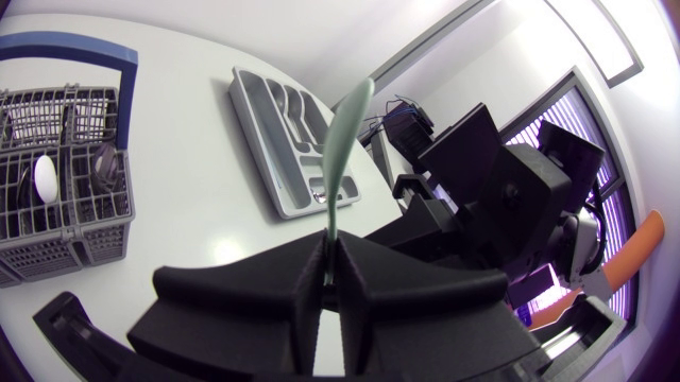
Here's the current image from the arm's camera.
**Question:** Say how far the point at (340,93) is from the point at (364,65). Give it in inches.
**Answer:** about 8.6 in

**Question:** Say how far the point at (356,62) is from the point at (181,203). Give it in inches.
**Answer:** about 40.6 in

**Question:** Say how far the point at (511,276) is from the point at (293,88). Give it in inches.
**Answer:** about 25.5 in

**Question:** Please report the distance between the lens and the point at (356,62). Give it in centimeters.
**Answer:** about 107.4 cm

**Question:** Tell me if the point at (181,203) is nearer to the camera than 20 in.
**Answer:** yes

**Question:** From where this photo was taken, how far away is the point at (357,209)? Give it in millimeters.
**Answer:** about 639 mm

